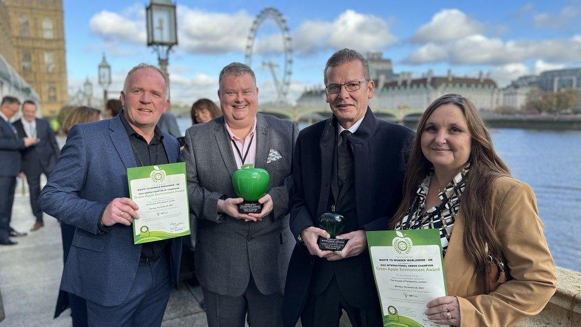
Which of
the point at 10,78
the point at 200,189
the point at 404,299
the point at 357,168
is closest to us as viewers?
the point at 404,299

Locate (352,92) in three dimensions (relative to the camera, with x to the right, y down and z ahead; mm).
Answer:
(285, -327, 1829)

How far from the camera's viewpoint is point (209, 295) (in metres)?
2.24

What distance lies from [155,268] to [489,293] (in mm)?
1542

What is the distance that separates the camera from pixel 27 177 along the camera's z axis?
20.3ft

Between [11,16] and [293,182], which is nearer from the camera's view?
[293,182]

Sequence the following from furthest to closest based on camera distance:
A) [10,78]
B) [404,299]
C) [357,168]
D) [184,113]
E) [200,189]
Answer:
1. [184,113]
2. [10,78]
3. [200,189]
4. [357,168]
5. [404,299]

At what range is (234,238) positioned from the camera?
85.0 inches

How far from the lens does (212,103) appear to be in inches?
162

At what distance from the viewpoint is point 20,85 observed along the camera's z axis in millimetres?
17078

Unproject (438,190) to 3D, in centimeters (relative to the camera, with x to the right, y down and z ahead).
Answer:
(59, 11, 159)

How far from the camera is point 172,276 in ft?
7.09

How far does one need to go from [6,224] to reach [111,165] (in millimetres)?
4524

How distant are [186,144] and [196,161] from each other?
11 centimetres

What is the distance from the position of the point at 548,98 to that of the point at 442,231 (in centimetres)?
7543

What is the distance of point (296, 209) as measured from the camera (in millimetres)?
2008

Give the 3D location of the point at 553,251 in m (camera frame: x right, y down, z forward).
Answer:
(6.85, 2.30, 10.33)

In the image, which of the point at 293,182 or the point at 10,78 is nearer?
the point at 293,182

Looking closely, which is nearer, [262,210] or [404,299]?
[404,299]

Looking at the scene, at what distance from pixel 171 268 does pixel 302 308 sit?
0.75 meters

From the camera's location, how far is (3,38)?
2533cm

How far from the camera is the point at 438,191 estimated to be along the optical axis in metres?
1.58

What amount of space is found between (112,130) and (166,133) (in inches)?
15.2
